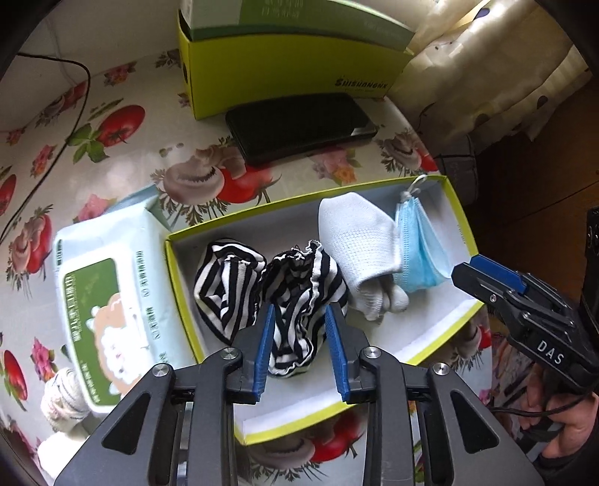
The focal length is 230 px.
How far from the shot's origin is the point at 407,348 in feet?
0.61

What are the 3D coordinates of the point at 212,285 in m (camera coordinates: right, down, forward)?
(-0.057, 0.023, 0.145)

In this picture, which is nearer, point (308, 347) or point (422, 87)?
point (308, 347)

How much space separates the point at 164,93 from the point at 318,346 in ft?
1.04

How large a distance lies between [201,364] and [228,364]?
0.034 feet

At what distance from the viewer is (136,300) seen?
95 millimetres

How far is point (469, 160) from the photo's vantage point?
1.662 ft

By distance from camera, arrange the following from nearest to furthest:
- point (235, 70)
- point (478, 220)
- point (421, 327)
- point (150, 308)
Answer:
point (150, 308), point (235, 70), point (421, 327), point (478, 220)

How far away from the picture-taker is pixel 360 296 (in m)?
0.14

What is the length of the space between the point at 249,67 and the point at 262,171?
0.350 feet

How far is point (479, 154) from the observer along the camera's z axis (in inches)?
21.58

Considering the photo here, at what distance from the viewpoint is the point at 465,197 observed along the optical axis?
53.7 cm

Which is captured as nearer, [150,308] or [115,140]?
[150,308]

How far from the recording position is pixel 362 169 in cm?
22.9

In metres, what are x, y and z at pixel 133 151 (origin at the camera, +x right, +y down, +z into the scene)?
(-0.168, -0.101, 0.174)

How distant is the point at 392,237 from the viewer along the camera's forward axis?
150 millimetres

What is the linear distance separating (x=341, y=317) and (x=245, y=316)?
67mm

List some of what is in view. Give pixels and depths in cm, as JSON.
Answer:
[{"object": "striped sock", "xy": [303, 295], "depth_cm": 14.1}, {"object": "face mask", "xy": [419, 251], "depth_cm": 18.4}, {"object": "flowered tablecloth", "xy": [112, 150], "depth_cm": 16.8}]
